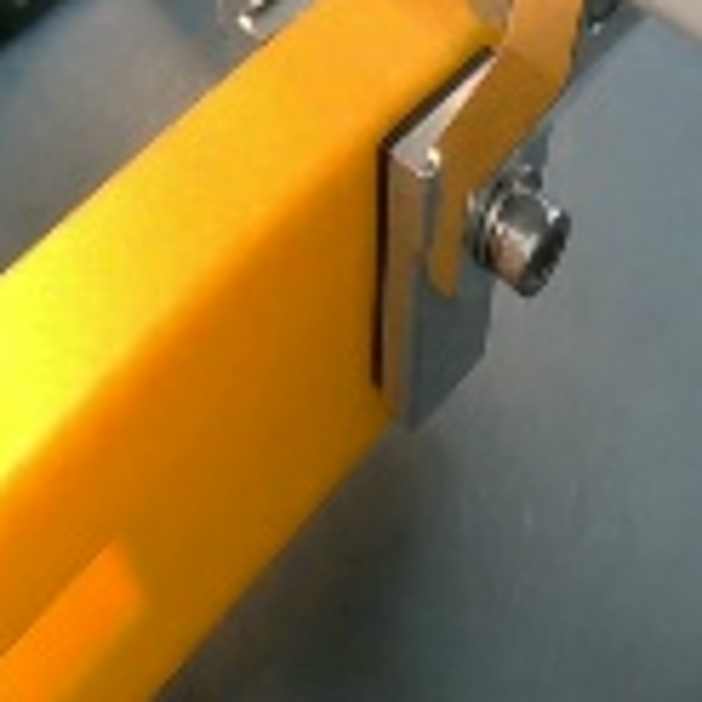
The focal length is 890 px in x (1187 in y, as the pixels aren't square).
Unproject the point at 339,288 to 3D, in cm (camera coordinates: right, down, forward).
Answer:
(-0.2, -0.7, 13.4)

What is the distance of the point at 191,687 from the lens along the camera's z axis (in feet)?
0.51

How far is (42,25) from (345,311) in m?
0.14

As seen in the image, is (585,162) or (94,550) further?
(585,162)

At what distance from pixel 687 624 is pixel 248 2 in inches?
4.51

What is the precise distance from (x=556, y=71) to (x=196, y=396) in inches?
2.20

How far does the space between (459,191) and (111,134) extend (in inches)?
4.82

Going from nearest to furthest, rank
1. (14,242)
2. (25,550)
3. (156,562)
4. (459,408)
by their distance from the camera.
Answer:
(25,550) < (156,562) < (459,408) < (14,242)

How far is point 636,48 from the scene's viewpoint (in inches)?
9.22

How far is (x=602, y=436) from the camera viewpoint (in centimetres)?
18.0

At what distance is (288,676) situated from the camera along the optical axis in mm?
156

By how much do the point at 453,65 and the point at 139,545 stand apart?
0.07 m

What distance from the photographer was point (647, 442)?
18.0 centimetres

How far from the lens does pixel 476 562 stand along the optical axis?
16.7 centimetres

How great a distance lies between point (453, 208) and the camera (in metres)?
0.13

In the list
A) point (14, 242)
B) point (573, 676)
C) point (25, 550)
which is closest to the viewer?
point (25, 550)

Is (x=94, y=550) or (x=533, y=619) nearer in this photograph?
(x=94, y=550)

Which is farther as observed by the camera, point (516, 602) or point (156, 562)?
point (516, 602)

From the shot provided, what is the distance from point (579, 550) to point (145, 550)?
8.5 cm

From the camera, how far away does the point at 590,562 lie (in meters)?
0.17

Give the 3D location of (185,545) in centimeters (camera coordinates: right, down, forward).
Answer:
(-2.5, 2.2, 13.1)

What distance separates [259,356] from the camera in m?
0.13

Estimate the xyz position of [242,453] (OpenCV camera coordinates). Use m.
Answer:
(-0.016, 0.012, 0.133)
